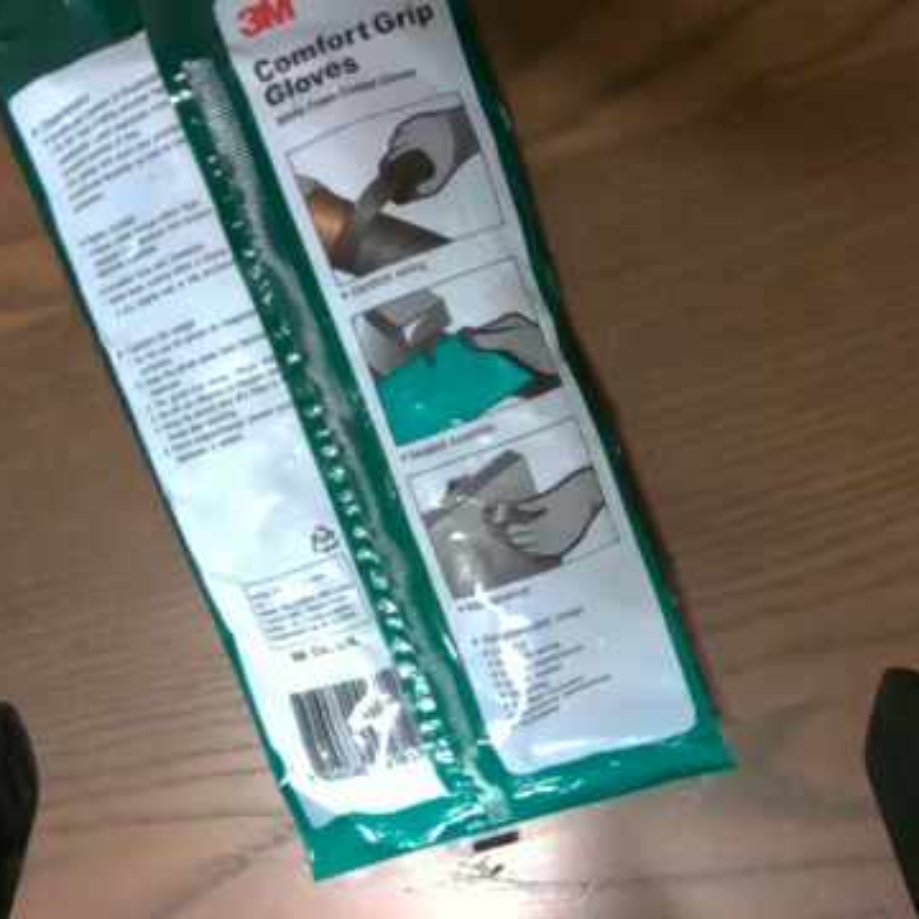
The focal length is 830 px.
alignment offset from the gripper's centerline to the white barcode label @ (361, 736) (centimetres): 2.1 to the left and 11.2 down
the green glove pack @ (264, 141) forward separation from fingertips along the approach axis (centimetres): 16.8
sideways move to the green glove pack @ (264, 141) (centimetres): 4.6 to the left
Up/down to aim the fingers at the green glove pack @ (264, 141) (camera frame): up
